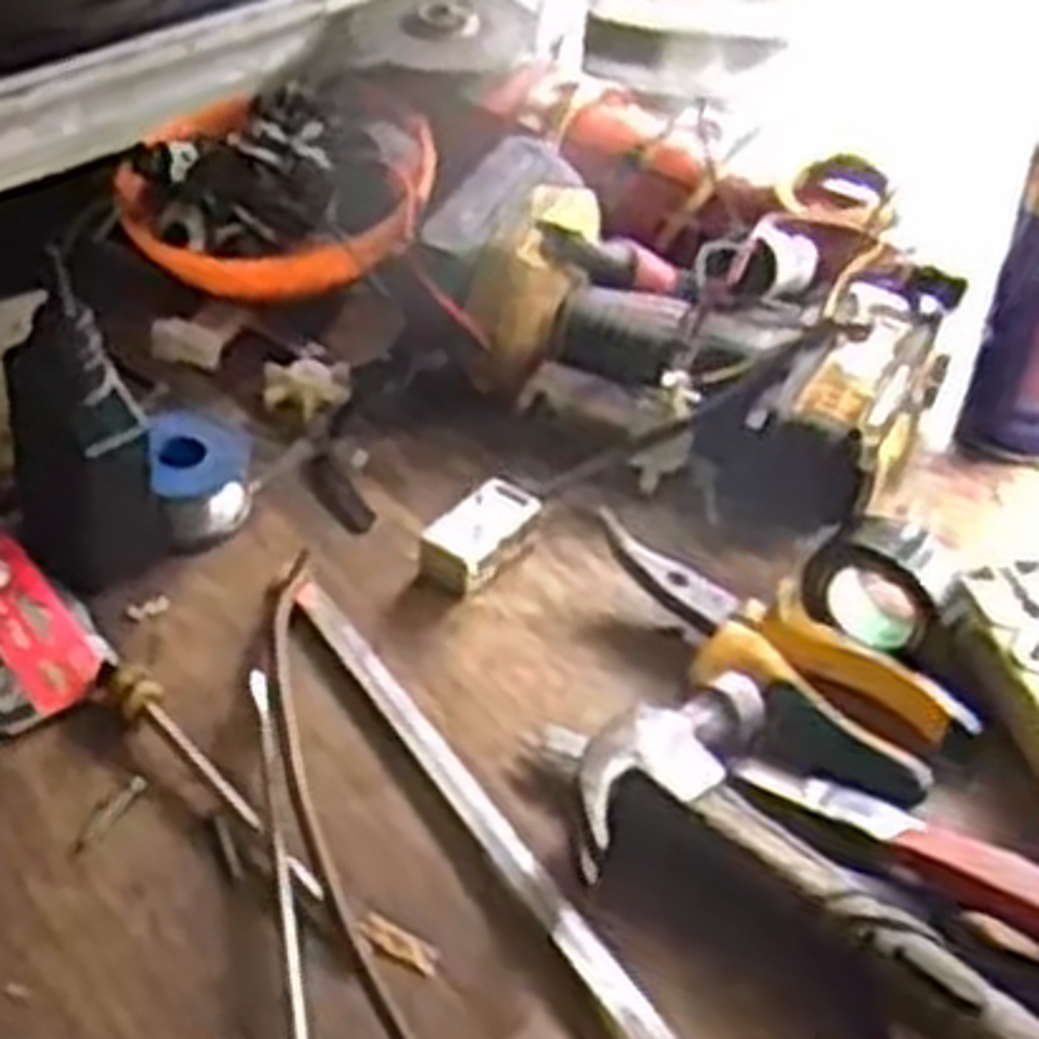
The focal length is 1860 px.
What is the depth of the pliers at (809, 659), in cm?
69.1
